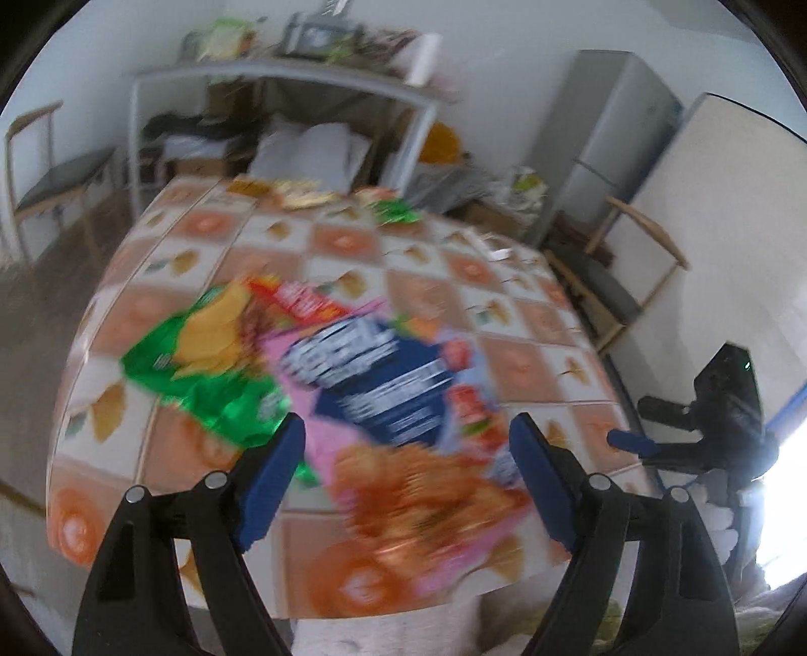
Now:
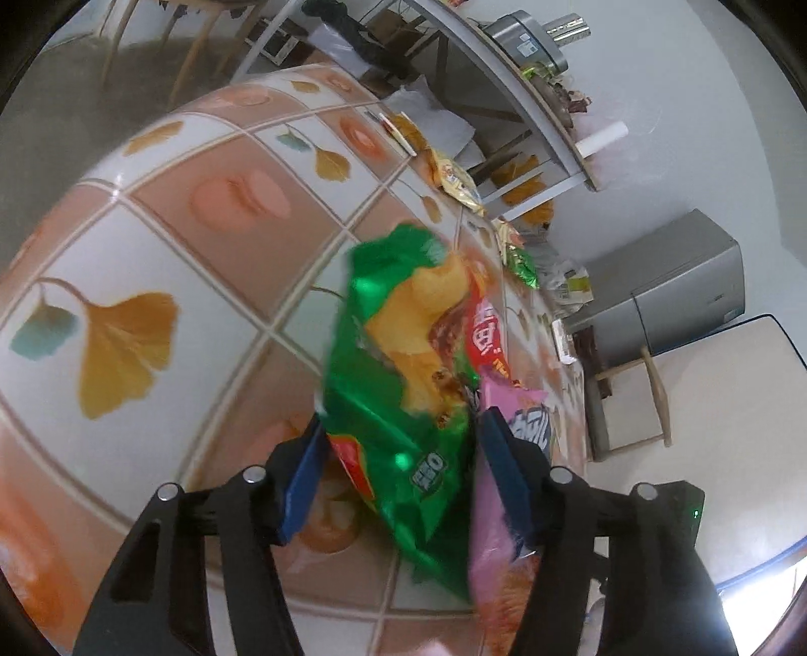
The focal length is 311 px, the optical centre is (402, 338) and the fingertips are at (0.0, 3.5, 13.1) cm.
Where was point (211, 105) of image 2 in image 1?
[106, 279]
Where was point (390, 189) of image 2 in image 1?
[235, 243]
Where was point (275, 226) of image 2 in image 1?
[157, 320]
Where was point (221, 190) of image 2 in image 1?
[125, 322]
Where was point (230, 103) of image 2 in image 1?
[114, 270]
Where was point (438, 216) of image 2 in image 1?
[284, 234]
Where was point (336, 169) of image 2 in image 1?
[188, 262]
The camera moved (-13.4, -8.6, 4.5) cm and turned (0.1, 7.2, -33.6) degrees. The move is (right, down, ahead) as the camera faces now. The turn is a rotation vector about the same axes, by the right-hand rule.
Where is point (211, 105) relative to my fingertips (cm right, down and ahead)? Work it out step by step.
In image 1: (106, 279)
Lens distortion: too large to triangulate
Depth by eye: about 13.4 cm
Right of the camera: about -12.9 cm
Down from the camera: about -15.7 cm
From the fingertips = (right, down, depth) - fingertips = (-12.9, -15.7, 13.4) - (0.0, 3.5, 13.1) = (-12.9, -19.2, 0.3) cm
Between the fingers? no
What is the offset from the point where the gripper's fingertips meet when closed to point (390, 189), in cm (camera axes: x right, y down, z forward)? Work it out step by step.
In image 1: (235, 243)
Lens distortion: too large to triangulate
Depth by eye: about 25.9 cm
Right of the camera: about -1.1 cm
Down from the camera: about -13.5 cm
From the fingertips = (right, down, depth) - fingertips = (-1.1, -13.5, 25.9) - (0.0, 3.5, 13.1) = (-1.1, -17.0, 12.8) cm
Between the fingers? no
